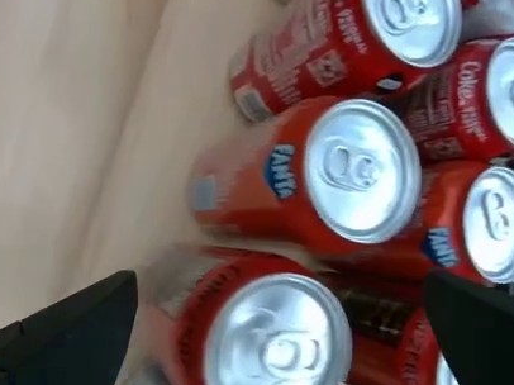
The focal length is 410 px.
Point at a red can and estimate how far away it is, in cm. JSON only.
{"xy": [360, 36], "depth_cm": 16.2}
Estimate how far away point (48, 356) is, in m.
0.07
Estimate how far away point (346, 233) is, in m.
0.15
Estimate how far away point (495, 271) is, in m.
0.19
